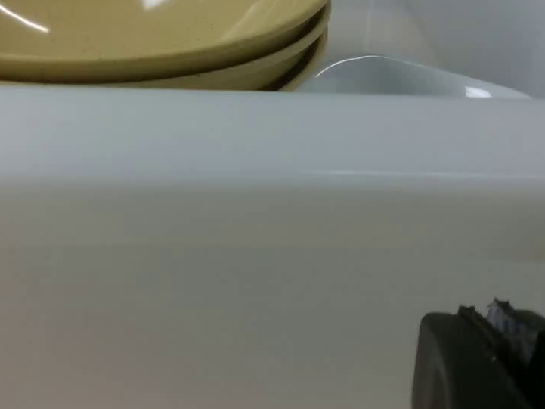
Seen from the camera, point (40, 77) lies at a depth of 0.22 meters.
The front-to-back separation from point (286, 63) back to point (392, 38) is 0.24 meters.
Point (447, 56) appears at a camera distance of 0.46 meters.
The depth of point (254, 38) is 0.24 meters.
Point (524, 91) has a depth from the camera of 0.37 meters.
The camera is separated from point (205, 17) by 0.35 meters.
